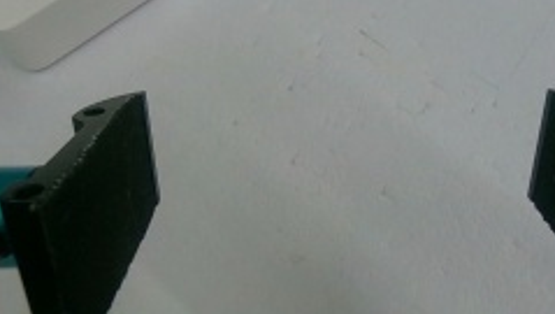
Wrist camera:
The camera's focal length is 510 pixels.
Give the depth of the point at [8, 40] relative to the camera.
Depth: 19.8 centimetres.
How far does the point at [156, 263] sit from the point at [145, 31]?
Roughly 10.3 centimetres in a straight line.
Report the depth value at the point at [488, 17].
About 22.5 centimetres.
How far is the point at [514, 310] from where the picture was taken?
It's 17.7 centimetres away.
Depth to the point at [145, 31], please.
22.6 centimetres from the camera.
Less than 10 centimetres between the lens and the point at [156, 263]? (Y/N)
N.
